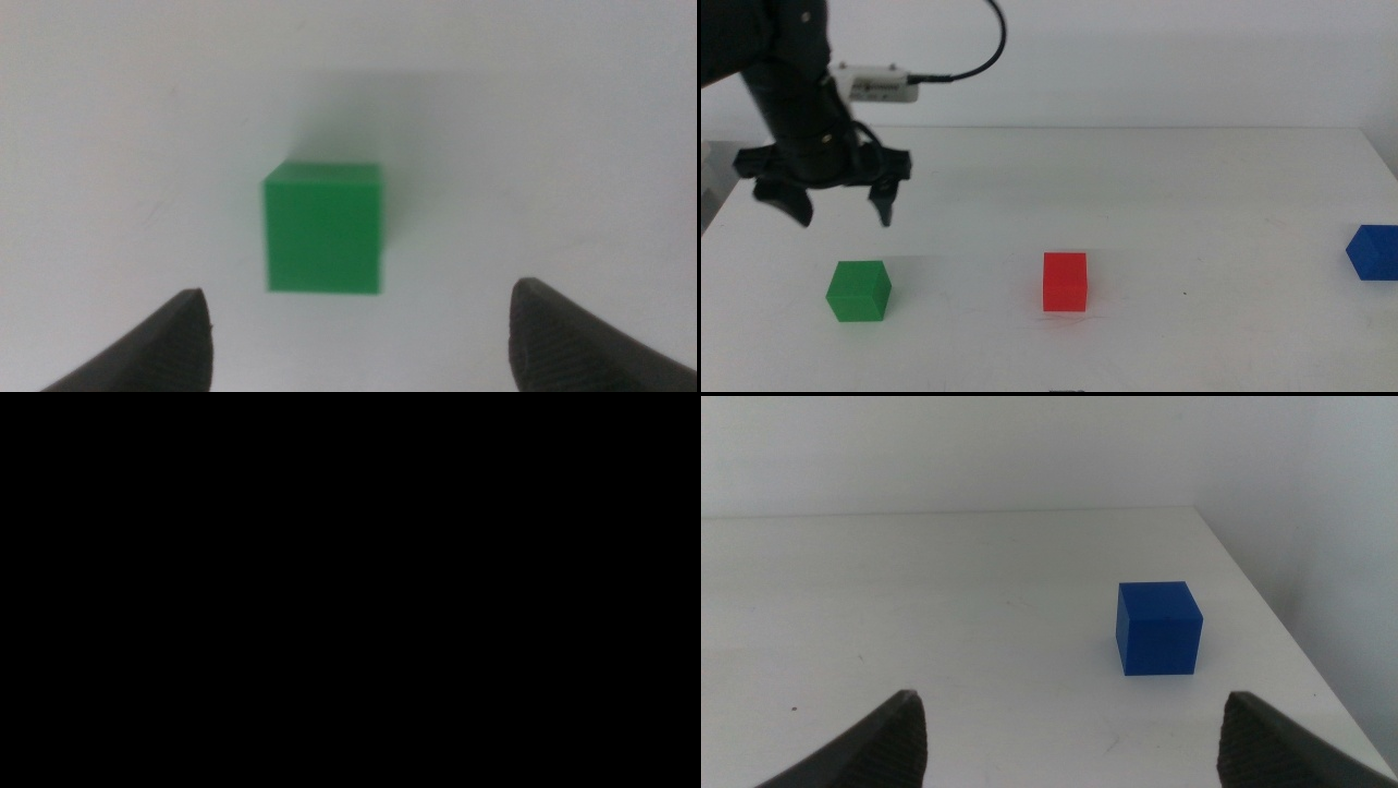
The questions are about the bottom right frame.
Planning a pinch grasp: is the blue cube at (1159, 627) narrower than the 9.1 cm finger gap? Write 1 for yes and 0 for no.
1
